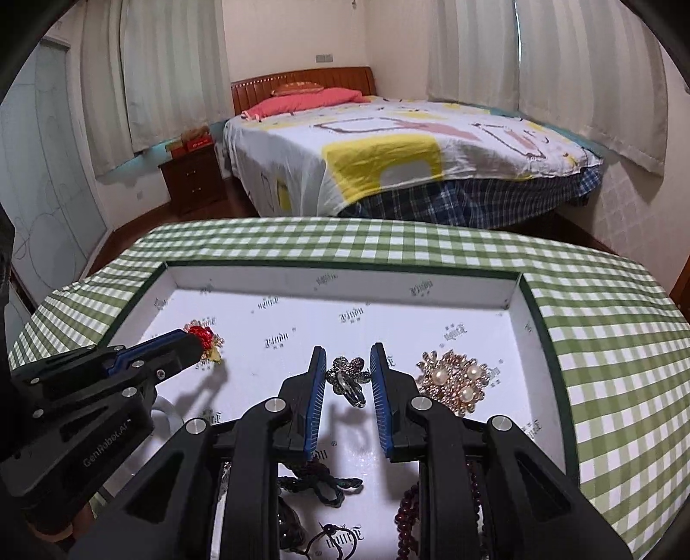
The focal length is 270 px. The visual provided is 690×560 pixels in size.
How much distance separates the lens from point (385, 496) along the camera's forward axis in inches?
4.06

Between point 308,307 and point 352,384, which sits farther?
point 308,307

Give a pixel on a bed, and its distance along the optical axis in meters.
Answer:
(410,151), 0.384 meters

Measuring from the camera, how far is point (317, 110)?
1.381 meters

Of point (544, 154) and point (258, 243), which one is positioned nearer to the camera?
point (258, 243)

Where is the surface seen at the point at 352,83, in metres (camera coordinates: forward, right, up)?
(1.999, 0.037, 1.996)

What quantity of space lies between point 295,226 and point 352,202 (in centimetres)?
8.6

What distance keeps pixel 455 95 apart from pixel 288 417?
2.000 m

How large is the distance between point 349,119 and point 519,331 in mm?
662

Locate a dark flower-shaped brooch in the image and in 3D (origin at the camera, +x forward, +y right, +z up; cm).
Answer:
[348,376], at (12.3, 0.0, -4.2)

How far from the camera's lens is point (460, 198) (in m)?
0.455

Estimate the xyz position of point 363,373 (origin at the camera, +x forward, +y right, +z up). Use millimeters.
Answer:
(129, 8, -42)

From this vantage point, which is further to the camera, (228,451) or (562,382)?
(562,382)

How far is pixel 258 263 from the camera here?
20.9 cm

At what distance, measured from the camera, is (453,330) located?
0.179 meters

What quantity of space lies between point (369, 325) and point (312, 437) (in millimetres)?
123

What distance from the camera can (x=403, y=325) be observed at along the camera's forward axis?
0.613 ft

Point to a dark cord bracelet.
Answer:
[332,489]

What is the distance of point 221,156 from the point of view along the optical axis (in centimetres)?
185.5

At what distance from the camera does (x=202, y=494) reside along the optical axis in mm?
45
